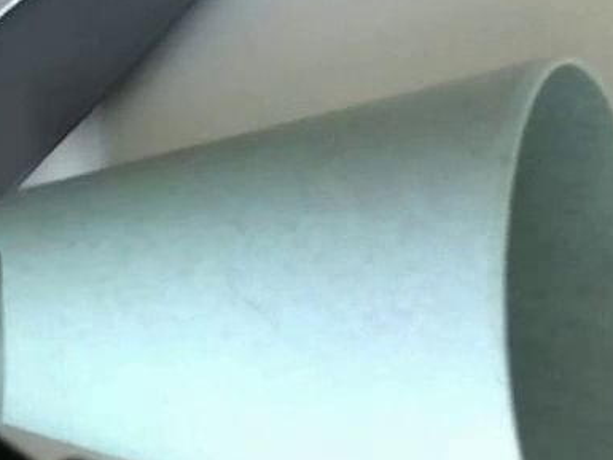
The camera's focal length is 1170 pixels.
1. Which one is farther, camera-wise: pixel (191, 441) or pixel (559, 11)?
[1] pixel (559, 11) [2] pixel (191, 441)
[1]
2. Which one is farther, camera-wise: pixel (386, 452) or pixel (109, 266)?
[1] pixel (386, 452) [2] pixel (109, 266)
[2]
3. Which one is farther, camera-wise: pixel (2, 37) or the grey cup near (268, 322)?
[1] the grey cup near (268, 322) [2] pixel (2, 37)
[2]
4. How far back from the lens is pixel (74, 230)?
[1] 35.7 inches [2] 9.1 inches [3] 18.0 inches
[2]
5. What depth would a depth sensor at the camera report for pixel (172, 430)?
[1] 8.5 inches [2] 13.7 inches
[1]
